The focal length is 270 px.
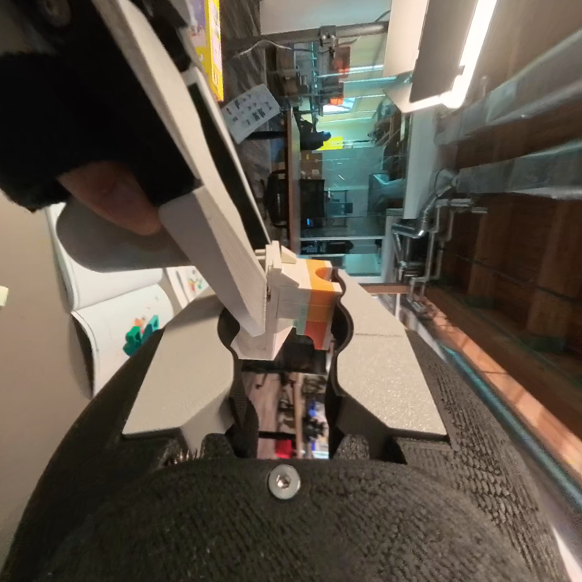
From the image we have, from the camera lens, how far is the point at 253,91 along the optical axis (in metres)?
2.19

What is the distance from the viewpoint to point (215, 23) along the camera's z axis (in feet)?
1.29

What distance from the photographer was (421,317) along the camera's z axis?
476.3cm

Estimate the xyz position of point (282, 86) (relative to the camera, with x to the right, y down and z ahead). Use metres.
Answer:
(-0.181, -3.747, 5.036)

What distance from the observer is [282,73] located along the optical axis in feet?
16.05

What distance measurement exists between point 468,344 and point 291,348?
340.9 cm

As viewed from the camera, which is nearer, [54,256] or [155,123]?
[155,123]

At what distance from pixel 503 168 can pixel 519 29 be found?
1.70 m

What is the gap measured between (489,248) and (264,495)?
469.3 cm

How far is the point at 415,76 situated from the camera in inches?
17.73

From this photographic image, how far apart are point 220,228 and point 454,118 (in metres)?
5.03

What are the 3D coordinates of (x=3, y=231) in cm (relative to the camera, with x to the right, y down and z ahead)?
(-26.9, -5.5, 24.6)

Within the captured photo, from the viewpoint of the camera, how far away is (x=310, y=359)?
7.372 feet

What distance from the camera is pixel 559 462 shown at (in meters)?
2.10

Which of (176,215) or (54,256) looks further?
(54,256)

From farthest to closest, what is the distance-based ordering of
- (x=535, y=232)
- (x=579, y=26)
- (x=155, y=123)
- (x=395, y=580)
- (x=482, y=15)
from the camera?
(x=535, y=232) > (x=579, y=26) > (x=482, y=15) > (x=155, y=123) > (x=395, y=580)

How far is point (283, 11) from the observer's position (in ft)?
13.43

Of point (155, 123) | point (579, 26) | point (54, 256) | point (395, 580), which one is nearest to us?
point (395, 580)

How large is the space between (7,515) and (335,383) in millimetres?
376

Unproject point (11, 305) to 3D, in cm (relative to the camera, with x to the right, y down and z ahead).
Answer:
(-26.7, 1.5, 25.1)

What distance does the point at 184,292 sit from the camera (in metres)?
0.57

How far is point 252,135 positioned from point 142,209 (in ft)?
9.11
